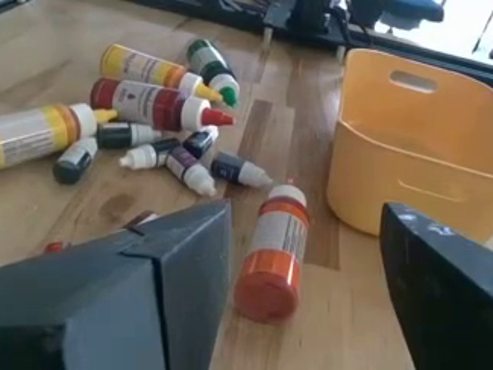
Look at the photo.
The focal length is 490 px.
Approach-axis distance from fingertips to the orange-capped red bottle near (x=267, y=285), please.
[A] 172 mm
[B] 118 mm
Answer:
B
